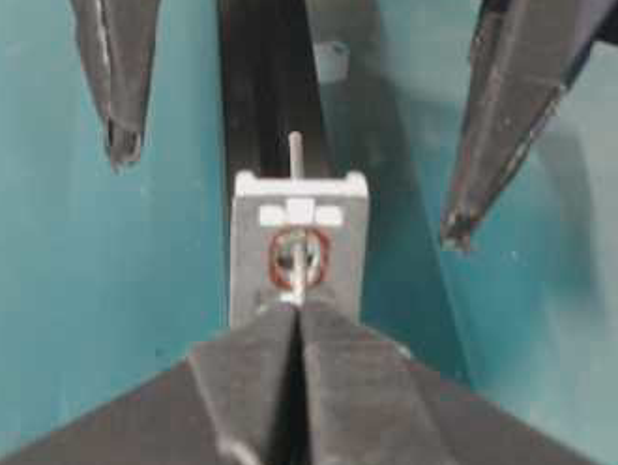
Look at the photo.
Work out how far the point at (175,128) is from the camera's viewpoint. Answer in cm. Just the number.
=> 28.0
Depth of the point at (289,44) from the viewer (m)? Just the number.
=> 0.233
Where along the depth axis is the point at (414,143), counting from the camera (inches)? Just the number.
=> 11.2
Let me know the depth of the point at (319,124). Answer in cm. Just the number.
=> 21.7
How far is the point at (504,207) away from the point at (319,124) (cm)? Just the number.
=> 6.8
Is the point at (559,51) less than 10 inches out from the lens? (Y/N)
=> Y
